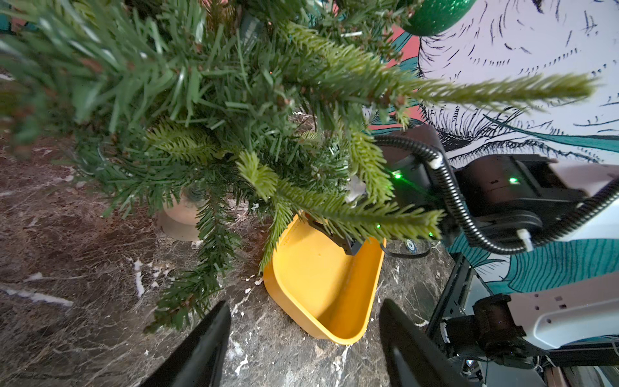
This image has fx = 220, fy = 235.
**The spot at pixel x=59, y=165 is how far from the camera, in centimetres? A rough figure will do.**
~26 centimetres.

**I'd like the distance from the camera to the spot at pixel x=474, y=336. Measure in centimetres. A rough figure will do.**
~39 centimetres.

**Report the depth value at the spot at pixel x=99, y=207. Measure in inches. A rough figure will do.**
~10 inches.

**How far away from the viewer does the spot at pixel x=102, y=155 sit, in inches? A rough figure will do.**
~4 inches.

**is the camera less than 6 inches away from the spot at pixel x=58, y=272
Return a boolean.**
False

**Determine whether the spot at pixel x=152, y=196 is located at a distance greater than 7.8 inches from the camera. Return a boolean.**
False

